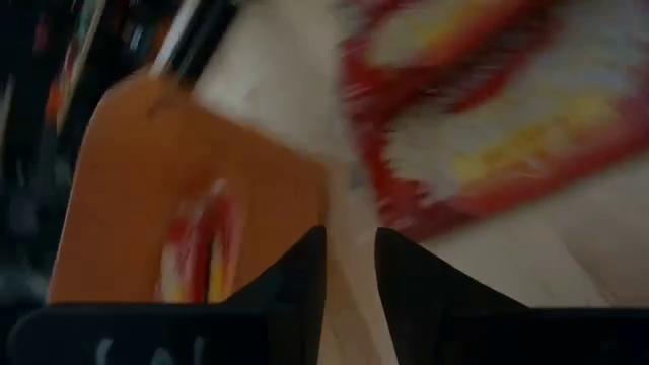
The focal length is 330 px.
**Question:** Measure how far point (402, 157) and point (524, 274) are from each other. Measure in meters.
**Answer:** About 0.08 meters apart.

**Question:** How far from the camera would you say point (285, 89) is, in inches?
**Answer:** It's 11 inches away.

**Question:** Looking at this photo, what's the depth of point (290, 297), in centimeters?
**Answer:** It's 6 centimeters away.

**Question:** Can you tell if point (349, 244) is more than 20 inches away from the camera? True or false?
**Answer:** False

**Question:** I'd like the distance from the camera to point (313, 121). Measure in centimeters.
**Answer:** Depth: 24 centimeters.

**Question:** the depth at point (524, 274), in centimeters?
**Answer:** I'd say 14 centimeters.

